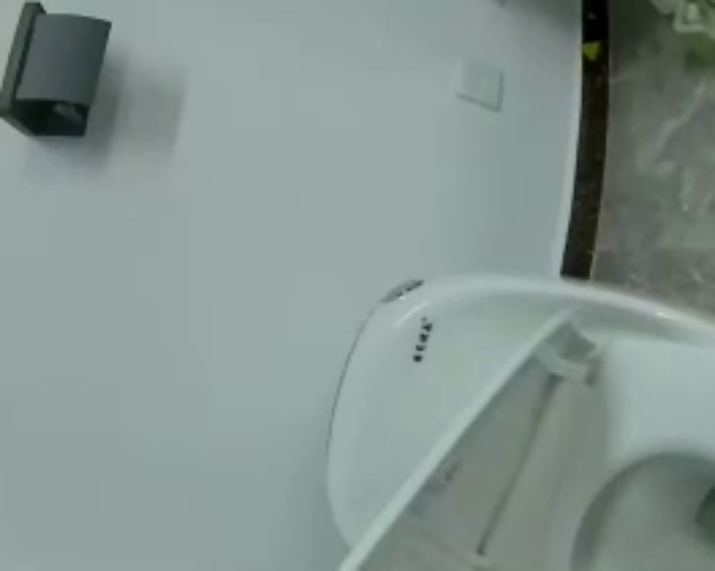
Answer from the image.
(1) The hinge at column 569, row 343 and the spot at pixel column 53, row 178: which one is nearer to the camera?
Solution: the hinge at column 569, row 343
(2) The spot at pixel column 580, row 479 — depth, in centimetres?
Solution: about 33.0 cm
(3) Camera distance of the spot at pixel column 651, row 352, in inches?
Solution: about 12.1 in
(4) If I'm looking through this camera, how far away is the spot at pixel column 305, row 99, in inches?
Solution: about 26.8 in
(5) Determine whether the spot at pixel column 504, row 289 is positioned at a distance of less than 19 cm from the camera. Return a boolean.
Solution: false
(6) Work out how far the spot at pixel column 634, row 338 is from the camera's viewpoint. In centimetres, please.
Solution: about 33.2 cm
